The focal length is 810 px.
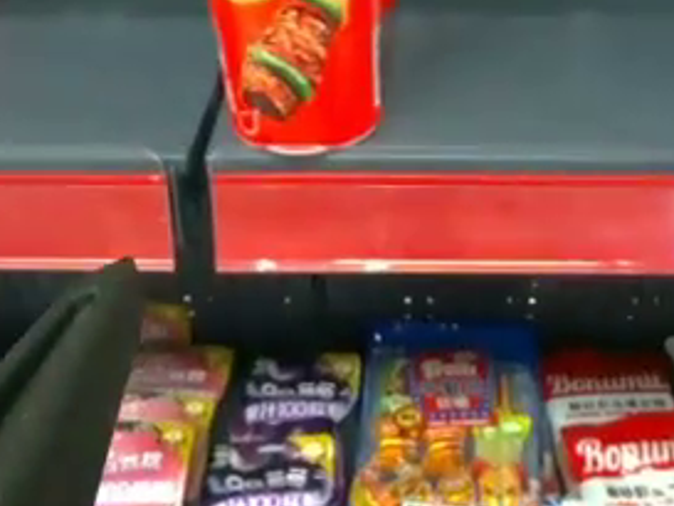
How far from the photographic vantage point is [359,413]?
69.8cm

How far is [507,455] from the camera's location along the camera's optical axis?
2.139 ft

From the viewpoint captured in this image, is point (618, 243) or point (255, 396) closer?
point (618, 243)

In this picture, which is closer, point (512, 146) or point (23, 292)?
point (512, 146)

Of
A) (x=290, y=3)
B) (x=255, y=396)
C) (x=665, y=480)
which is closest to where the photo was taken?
(x=290, y=3)

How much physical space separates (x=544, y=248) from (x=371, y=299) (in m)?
0.451

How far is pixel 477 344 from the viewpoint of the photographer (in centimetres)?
73.9

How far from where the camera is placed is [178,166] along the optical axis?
13.24 inches

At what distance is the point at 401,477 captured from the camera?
640 mm

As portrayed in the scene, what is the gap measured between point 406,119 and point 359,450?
0.383 meters

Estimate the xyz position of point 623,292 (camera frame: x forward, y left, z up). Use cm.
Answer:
(75.6, -27.6, -3.8)

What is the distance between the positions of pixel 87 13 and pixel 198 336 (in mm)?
411

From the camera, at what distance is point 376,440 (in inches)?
26.25

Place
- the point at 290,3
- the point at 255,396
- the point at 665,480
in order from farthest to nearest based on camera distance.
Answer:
the point at 255,396 → the point at 665,480 → the point at 290,3

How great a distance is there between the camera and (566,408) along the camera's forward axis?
27.29 inches

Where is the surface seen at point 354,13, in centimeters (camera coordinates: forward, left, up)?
(30.6, -0.8, 8.7)

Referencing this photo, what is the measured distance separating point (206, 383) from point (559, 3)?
459mm

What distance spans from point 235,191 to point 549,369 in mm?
499

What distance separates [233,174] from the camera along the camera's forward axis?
0.329 metres

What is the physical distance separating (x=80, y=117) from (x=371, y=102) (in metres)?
0.128

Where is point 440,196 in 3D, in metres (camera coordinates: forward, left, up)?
(0.318, -0.042, 0.022)

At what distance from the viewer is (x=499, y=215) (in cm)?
31.9
